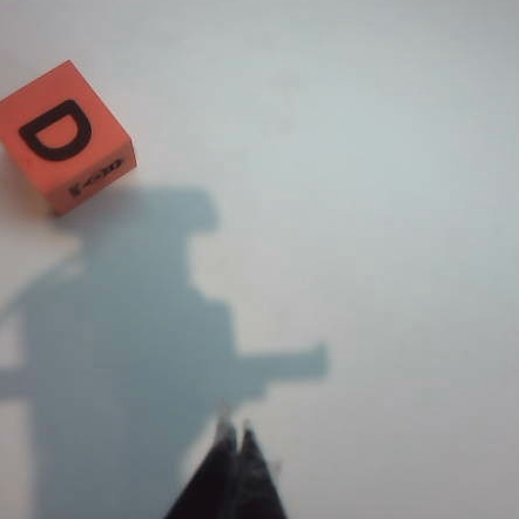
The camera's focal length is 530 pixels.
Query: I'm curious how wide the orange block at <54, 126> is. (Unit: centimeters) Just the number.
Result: 5.2
